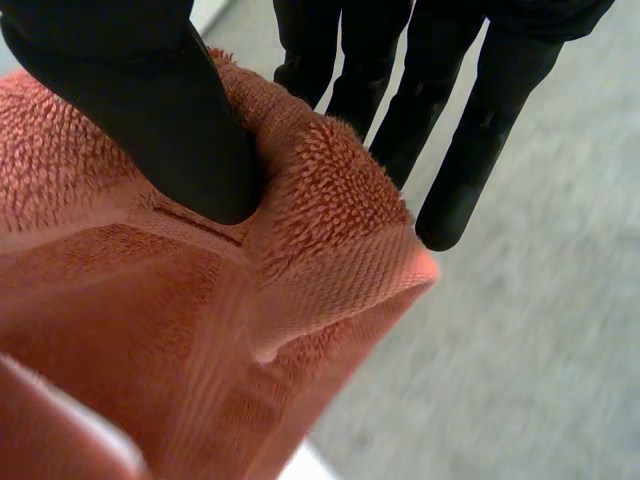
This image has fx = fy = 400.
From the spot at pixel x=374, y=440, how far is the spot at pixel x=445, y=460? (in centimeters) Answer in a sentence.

The spot at pixel x=374, y=440 and the spot at pixel x=445, y=460 sit about 10.7cm from each other.

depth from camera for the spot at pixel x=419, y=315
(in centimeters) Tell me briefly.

The camera depth at the spot at pixel x=419, y=315 is 62.8cm.

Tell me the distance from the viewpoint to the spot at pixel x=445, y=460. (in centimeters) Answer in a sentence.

The camera is separated from the spot at pixel x=445, y=460 by 58.1cm.

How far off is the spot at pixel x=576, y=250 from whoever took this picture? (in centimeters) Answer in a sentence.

Relative to the camera, the spot at pixel x=576, y=250 sits at a depth of 57.1cm.

